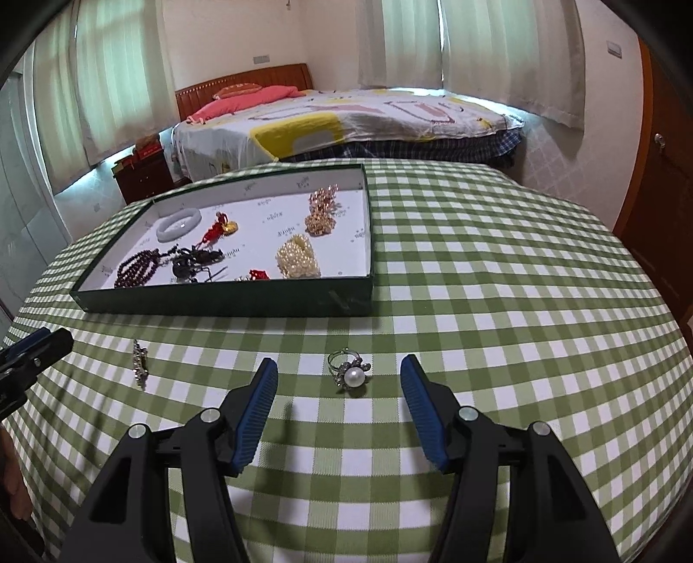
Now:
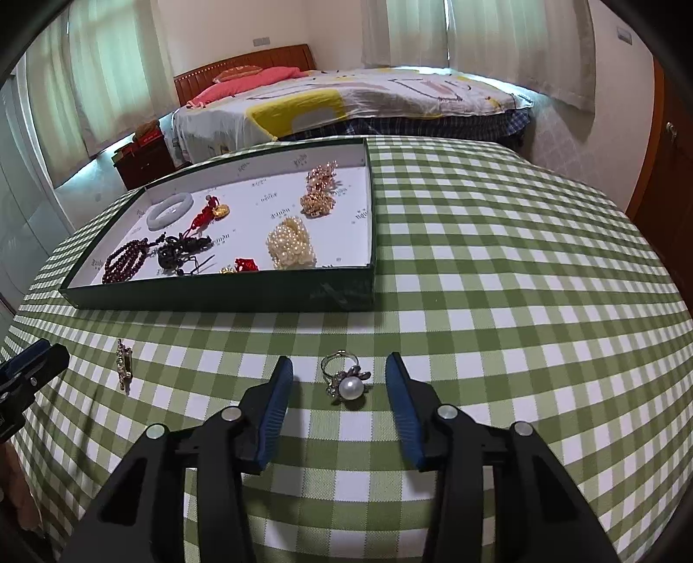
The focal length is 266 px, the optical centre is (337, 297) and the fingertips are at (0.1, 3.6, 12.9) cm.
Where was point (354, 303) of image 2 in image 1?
[355, 309]
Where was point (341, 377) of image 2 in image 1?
[346, 367]
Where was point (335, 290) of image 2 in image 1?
[339, 296]
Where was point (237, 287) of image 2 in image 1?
[250, 293]
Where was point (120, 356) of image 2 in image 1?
[137, 354]
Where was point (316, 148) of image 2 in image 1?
[318, 171]
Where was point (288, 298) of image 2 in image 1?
[297, 304]
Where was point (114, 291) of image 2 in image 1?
[127, 295]
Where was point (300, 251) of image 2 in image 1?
[307, 265]
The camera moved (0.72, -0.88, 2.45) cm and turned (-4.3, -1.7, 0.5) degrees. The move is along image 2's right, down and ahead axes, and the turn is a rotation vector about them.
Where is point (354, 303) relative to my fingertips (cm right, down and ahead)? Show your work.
Match in image 1: (355, 309)
Lens distortion: small
Without the rotation = (355, 309) rotated by (4.3, 1.7, -0.5) degrees = (363, 289)
Disparity in y = 289 - 303 = -14 px
Pixels from centre = 289 - 297 = -8 px
Depth = (focal length * move down - pixels from centre * move ahead) / disparity = (266 * (-0.88) - (-8) * 2.45) / (-14) = (-234.08 - (-19.6)) / (-14) = -214.48 / (-14) = 15.3 cm
Right of the camera = (x - centre x) * depth / focal length = (354 - 337) * 15.3 / 266 = 1.0 cm
Down from the camera = (y - centre y) * depth / focal length = (303 - 297) * 15.3 / 266 = 0.3 cm
Offset = (right, down, depth) - fingertips = (1.0, 0.3, 15.3) - (0.1, 3.6, 12.9) = (0.9, -3.3, 2.4) cm
Between the fingers? no
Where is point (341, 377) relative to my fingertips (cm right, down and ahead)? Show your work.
Match in image 1: (346, 367)
Lens distortion: small
Without the rotation = (346, 367) rotated by (4.3, 1.7, -0.5) degrees = (354, 346)
Disparity in y = 346 - 377 = -31 px
Pixels from centre = 346 - 297 = 49 px
Depth = (focal length * move down - pixels from centre * move ahead) / disparity = (266 * (-0.88) - 49 * 2.45) / (-31) = (-234.08 - 120.05) / (-31) = -354.13 / (-31) = 11.4 cm
Right of the camera = (x - centre x) * depth / focal length = (341 - 337) * 11.4 / 266 = 0.2 cm
Down from the camera = (y - centre y) * depth / focal length = (377 - 297) * 11.4 / 266 = 3.4 cm
Offset = (right, down, depth) - fingertips = (0.2, 3.4, 11.4) - (0.1, 3.6, 12.9) = (0.1, -0.2, -1.5) cm
Between the fingers? yes
